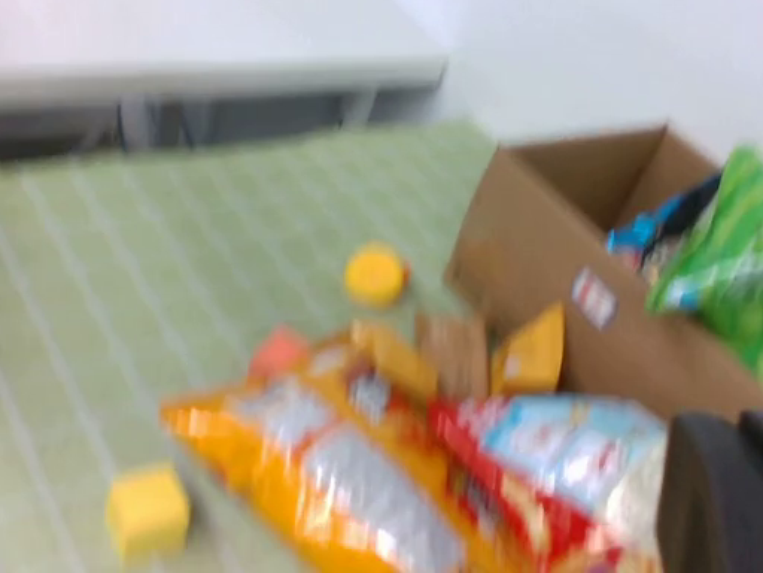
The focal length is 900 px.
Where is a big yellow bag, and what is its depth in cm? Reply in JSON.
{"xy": [331, 452], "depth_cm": 51.4}
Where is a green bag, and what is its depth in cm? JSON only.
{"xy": [744, 270], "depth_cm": 54.1}
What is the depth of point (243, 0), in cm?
102.0
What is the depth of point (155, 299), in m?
0.676
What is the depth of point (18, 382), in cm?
59.1
